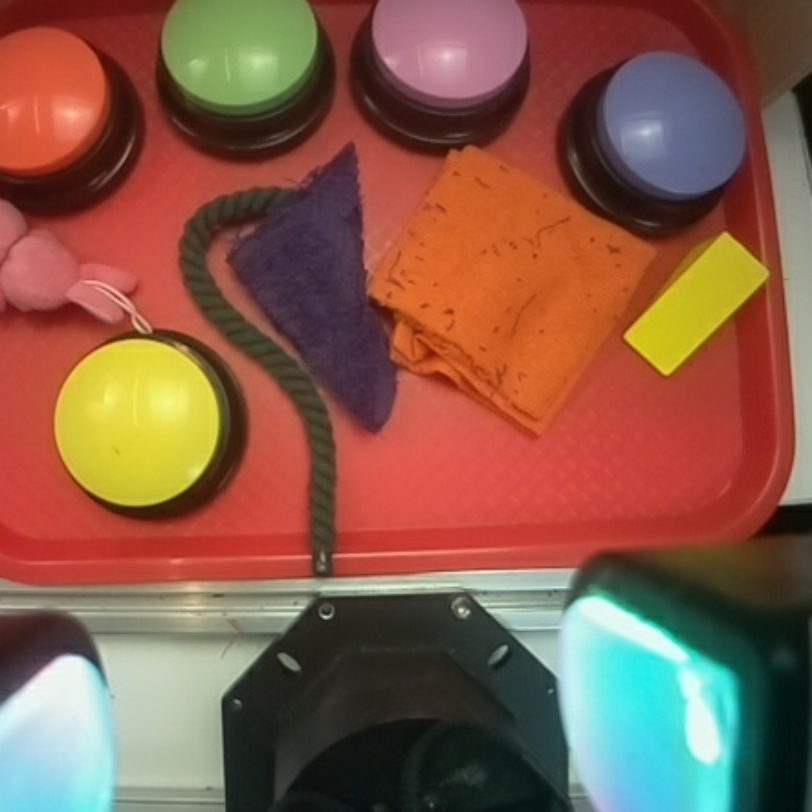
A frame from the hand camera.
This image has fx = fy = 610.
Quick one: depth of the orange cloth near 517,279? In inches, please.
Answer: 10.7
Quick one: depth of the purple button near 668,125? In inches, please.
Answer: 10.2
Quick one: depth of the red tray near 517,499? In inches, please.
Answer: 11.2
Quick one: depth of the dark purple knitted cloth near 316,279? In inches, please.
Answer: 10.8
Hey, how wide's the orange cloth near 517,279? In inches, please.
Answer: 4.1
